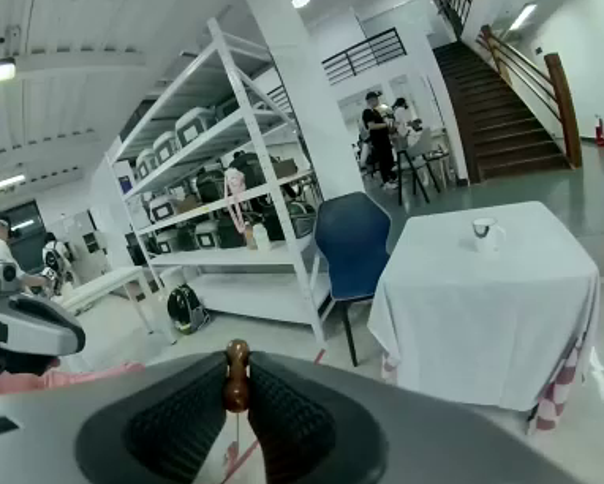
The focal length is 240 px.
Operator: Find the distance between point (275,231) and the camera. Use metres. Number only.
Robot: 1.72
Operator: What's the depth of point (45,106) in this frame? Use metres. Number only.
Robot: 1.57
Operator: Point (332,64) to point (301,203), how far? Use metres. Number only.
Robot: 6.40
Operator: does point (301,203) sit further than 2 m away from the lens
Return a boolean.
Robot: false
